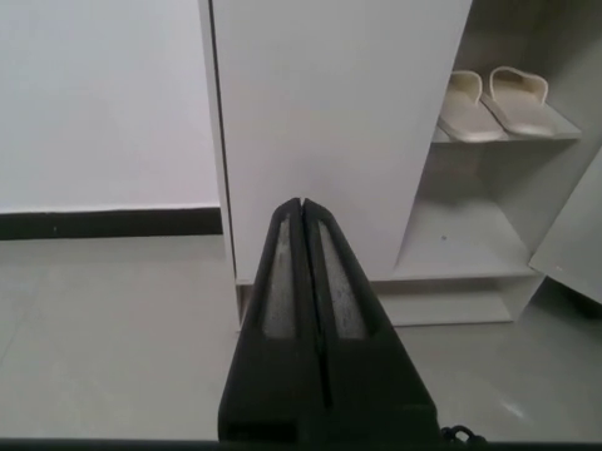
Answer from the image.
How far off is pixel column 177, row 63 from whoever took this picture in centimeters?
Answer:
60.8 cm
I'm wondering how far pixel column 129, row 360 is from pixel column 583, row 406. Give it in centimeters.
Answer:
69.4 cm
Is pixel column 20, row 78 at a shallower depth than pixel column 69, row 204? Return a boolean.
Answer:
true
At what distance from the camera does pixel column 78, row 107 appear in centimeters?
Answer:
62.8 cm
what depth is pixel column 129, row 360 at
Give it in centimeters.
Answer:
61.9 cm
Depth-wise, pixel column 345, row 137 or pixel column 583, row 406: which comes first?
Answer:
pixel column 345, row 137
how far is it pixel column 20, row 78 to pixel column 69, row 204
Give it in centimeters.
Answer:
23.7 cm
